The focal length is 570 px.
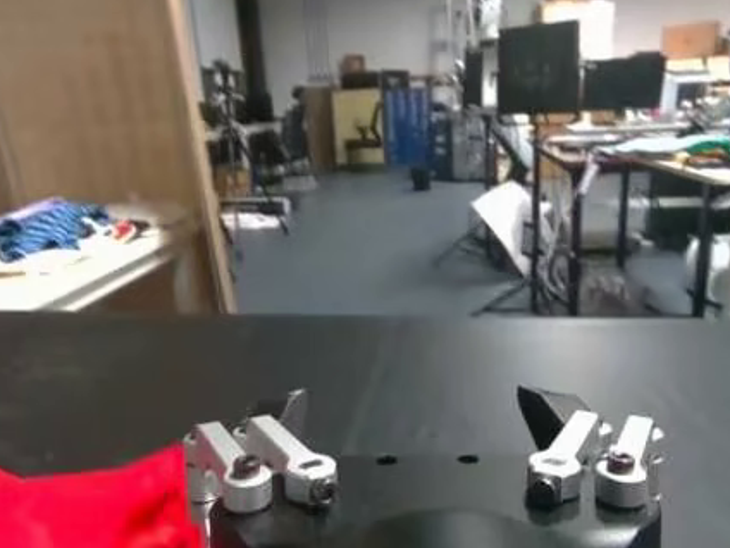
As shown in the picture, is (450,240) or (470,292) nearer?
(470,292)

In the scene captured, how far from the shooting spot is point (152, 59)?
1446 millimetres

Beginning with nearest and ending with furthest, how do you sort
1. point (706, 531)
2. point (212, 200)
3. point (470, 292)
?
point (706, 531), point (212, 200), point (470, 292)

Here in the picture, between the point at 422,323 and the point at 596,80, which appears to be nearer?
the point at 422,323

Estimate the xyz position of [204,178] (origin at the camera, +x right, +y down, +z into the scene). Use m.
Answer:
(-0.307, -0.183, 1.095)

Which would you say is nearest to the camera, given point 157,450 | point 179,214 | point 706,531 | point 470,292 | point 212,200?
point 706,531

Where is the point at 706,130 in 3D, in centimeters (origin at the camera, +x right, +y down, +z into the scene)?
(161.2, -67.7, 258.7)

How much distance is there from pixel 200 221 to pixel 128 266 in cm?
27.9

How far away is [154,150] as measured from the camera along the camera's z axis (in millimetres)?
1515

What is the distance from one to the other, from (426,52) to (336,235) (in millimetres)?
4064

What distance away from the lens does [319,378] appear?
0.522 metres

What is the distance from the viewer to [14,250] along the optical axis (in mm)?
961

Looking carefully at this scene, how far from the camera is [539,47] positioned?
79.86 inches

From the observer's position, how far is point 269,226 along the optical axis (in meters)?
4.834

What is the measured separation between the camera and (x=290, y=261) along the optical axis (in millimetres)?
3859

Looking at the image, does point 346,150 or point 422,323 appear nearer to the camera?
point 422,323

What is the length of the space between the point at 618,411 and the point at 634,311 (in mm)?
2380

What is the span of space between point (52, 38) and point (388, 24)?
6.573 meters

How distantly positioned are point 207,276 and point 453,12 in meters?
6.905

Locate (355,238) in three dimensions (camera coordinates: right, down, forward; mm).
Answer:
(-66, -267, 4285)

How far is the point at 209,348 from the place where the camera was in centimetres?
59.8

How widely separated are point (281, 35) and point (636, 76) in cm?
517.6

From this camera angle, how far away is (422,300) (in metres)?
2.964
